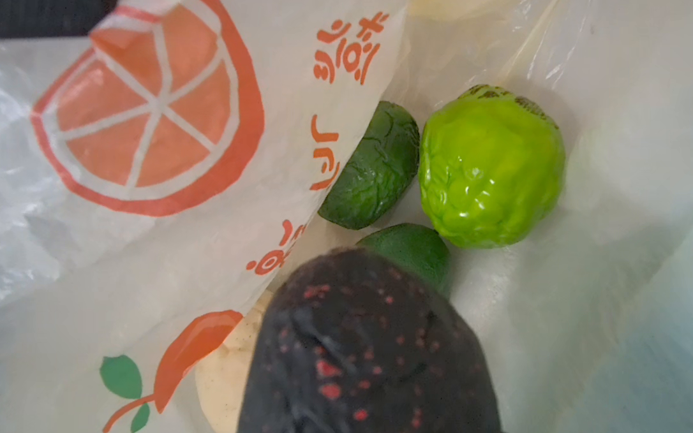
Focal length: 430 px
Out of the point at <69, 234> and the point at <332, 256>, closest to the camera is the point at <332, 256>.
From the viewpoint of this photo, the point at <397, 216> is 10.3 in away.
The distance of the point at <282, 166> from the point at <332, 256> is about 2.6 in.
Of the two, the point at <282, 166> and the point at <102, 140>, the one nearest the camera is the point at <102, 140>.
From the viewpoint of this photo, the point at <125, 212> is 4.3 in away.
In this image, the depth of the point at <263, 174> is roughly 5.3 in.
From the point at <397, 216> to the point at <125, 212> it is 6.8 in.
